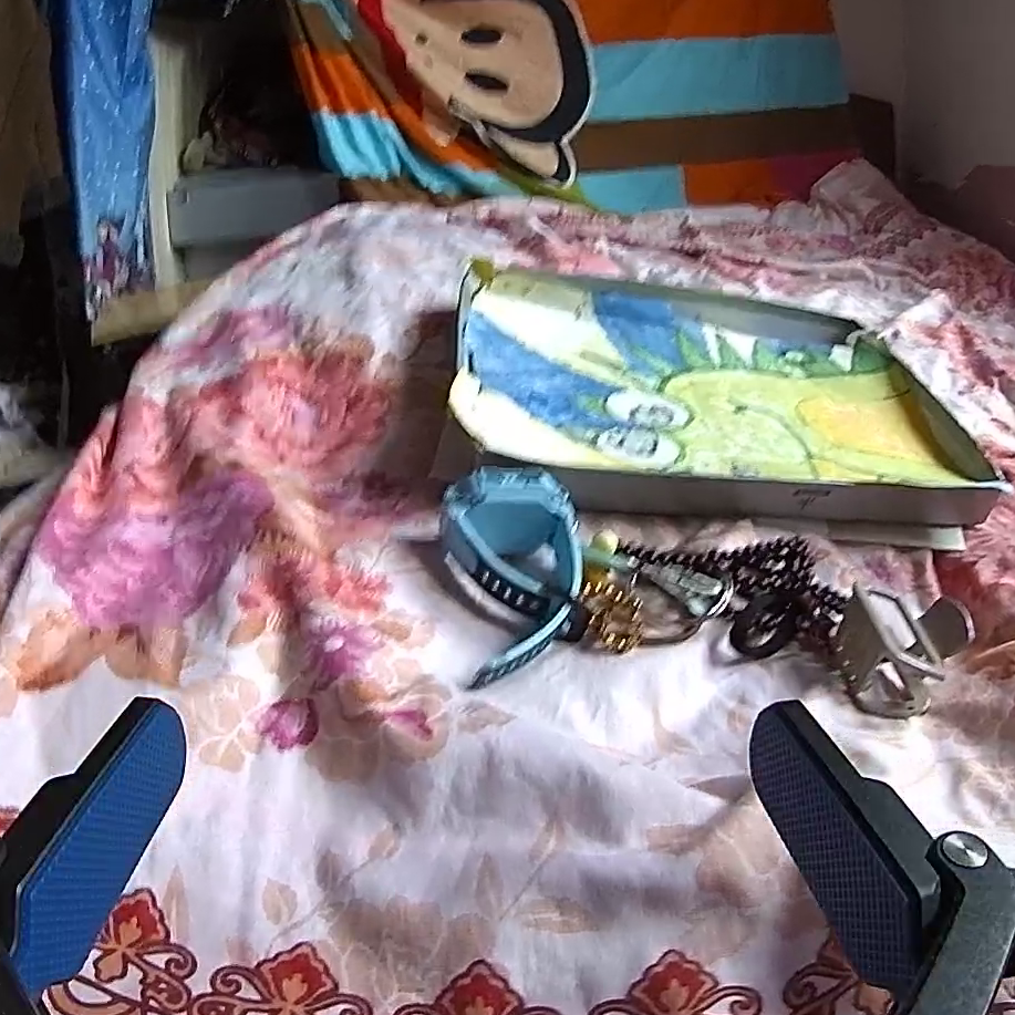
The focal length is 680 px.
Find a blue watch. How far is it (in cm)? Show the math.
Location: (500, 517)
Endpoints: (472, 579), (581, 557)
Span in pixels = √((581 - 472)² + (579 - 557)²) = 111 px
True span ≈ 4.6 cm
Distance = focal length × true span / span in pixels = 680 × 4.6 / 111 = 28.2 cm
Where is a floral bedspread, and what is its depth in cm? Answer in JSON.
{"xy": [421, 928], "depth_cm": 16.1}
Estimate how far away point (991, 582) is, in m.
0.294
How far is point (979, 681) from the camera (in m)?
0.241
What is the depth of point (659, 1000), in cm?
13.2
